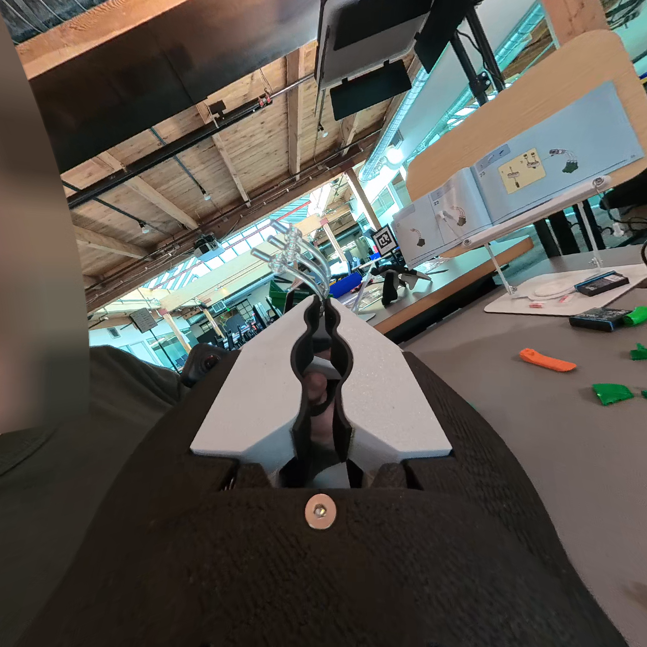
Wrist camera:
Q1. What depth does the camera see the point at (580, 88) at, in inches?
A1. About 16 in.

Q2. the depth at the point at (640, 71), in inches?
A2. It's 170 in away.

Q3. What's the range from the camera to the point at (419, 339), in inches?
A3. Maybe 26 in.

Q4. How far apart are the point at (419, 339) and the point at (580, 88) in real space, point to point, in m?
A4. 0.50 m

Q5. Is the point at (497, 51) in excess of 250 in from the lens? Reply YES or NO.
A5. NO

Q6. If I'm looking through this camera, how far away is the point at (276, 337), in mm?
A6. 102 mm, roughly.

